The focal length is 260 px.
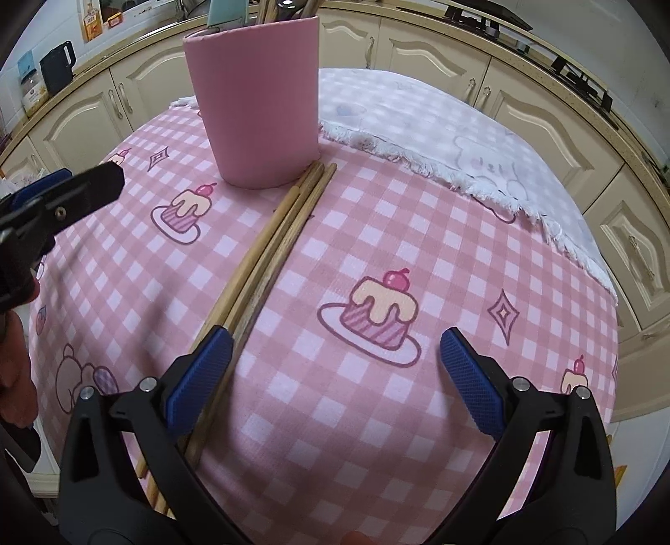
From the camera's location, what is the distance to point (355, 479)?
85 mm

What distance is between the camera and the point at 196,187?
168 mm

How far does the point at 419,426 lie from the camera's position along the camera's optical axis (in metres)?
0.100

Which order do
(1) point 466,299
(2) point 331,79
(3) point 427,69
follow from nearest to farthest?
(1) point 466,299
(2) point 331,79
(3) point 427,69

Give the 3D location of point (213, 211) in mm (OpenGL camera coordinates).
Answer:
(-83, 31, -157)

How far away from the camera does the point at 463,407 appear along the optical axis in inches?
4.08

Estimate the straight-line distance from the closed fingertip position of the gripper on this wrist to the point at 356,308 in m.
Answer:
0.014

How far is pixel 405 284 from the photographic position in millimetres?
138

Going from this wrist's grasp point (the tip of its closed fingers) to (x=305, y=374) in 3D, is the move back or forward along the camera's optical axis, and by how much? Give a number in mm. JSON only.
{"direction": "back", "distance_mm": 18}

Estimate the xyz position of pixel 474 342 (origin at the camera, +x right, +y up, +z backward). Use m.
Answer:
(0.074, -0.046, -0.122)

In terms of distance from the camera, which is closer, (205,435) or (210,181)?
(205,435)

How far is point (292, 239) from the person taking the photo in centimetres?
14.4

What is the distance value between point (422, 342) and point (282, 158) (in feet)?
0.444

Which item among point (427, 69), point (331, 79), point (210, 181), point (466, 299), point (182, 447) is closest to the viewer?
point (182, 447)

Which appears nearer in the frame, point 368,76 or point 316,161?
point 316,161

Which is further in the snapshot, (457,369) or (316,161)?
(316,161)

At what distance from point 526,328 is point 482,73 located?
0.656 meters

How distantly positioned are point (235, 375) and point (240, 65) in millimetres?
150

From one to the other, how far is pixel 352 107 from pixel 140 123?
3.257 ft

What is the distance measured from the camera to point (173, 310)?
0.398 ft

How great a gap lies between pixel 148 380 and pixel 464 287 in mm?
160

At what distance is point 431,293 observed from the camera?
136 mm

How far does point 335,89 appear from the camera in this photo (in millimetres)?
254

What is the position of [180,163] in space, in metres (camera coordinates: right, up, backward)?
(-0.136, 0.082, -0.183)

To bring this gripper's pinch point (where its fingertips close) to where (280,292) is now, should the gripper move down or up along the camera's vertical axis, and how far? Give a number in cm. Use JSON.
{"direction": "up", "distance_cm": 1.9}

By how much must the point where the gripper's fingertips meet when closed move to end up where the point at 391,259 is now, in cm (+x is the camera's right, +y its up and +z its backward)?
(2.9, 3.6, -1.6)

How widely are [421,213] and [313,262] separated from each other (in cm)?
7.9
